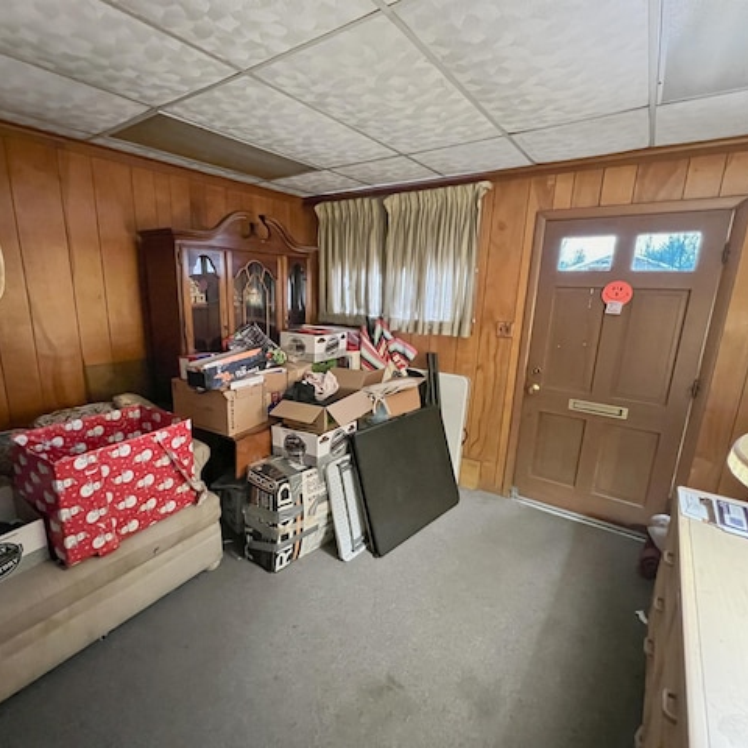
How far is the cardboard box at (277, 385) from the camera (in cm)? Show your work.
Opposite edges: (268, 370), (270, 408)
Physical size: about 23.3 cm
Apparent size = sqrt((270 - 268)^2 + (408 - 370)^2) = 38 px
Focal length: about 400 px
Depth = focal length * physical size / apparent size = 400 * 23.3 / 38 = 245.3 cm
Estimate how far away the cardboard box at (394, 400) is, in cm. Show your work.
Opposite edges: (369, 395), (424, 380)
Physical size: about 38.5 cm
Apparent size = sqrt((424 - 369)^2 + (395 - 380)^2) = 57 px
Depth = focal length * physical size / apparent size = 400 * 38.5 / 57 = 270.2 cm
